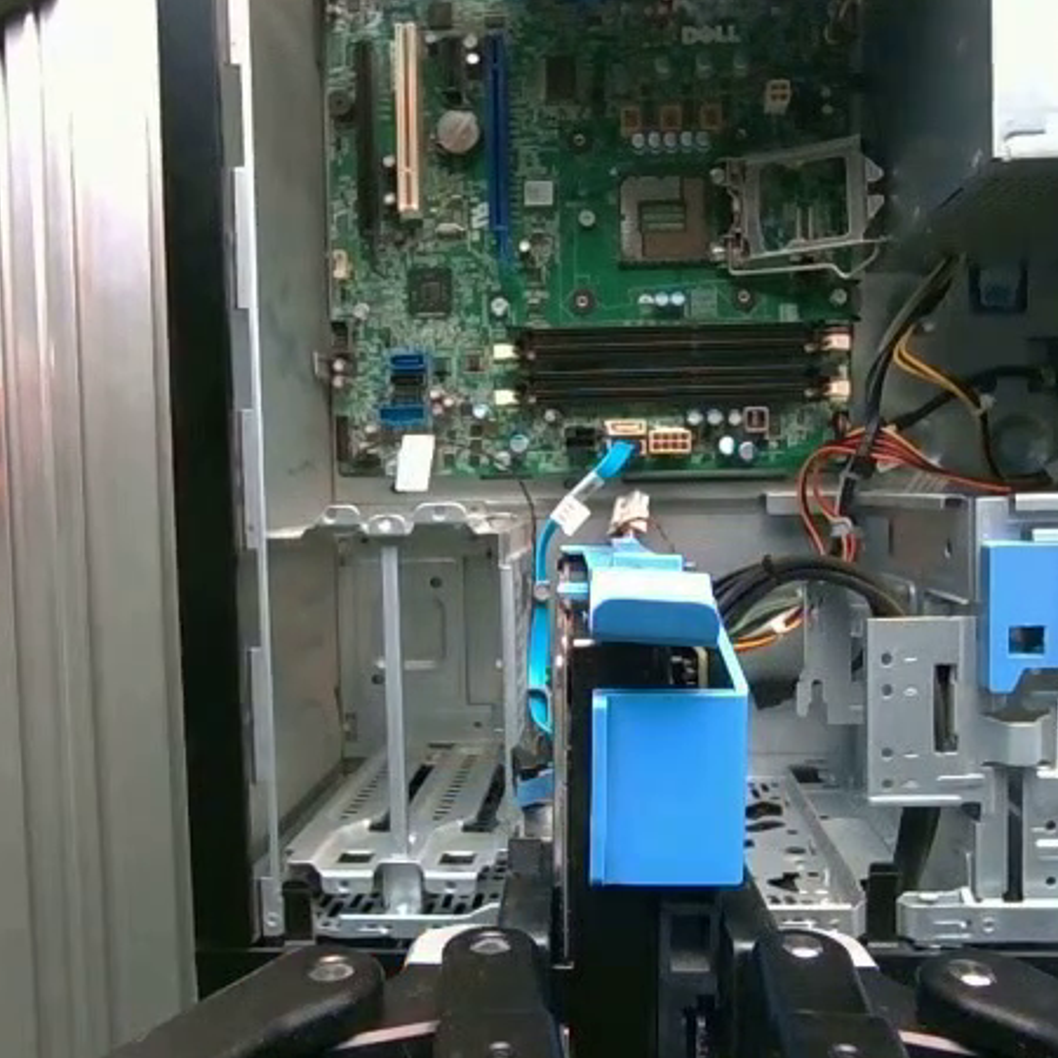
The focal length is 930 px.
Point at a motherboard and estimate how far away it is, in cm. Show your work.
Pixel: (603, 203)
Opposite edges: (329, 218), (872, 209)
Size in pixels = √((872 - 329)² + (218 - 209)²) = 543 px
Physical size ≈ 24.6 cm
Distance = focal length · physical size / size in pixels = 930 · 24.6 / 543 = 42.1 cm
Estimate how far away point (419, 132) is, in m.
0.424
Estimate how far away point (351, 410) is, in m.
0.440
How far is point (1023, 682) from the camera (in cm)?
28.8
